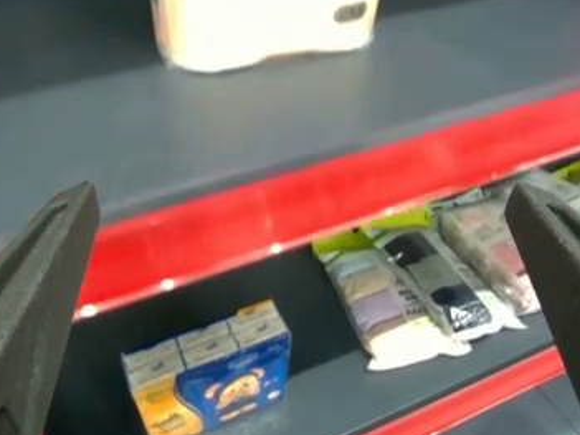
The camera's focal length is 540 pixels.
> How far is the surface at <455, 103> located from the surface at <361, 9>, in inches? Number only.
4
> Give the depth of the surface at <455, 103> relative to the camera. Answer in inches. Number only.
13
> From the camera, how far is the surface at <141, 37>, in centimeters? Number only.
41
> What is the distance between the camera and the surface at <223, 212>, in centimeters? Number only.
28
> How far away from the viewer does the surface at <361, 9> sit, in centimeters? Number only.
37
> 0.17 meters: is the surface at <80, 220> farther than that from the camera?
No
